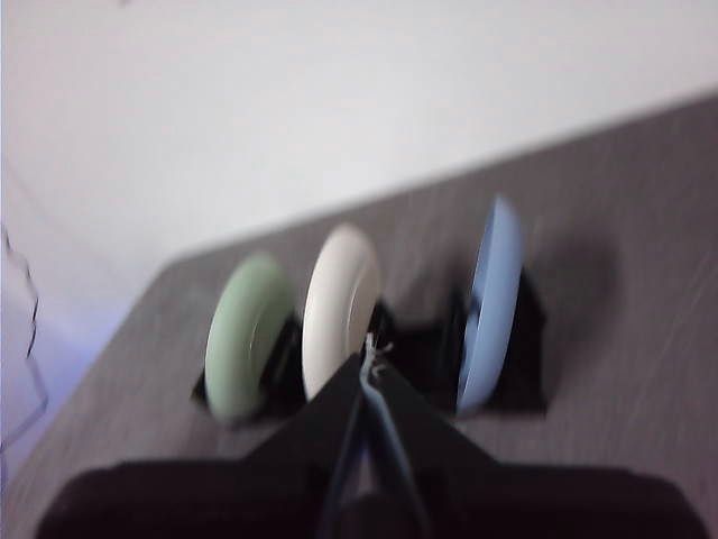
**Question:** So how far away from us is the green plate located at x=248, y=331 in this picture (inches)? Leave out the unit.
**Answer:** 21.4

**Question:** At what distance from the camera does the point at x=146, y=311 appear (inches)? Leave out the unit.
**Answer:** 40.1

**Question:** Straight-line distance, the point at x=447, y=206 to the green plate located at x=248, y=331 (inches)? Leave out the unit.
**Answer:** 14.4

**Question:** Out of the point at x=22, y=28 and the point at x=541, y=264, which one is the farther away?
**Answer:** point at x=22, y=28

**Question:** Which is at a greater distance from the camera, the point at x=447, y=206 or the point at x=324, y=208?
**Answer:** point at x=324, y=208

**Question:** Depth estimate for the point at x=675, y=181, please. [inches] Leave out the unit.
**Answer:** 22.3

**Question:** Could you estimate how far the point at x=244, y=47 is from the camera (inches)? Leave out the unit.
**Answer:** 29.8

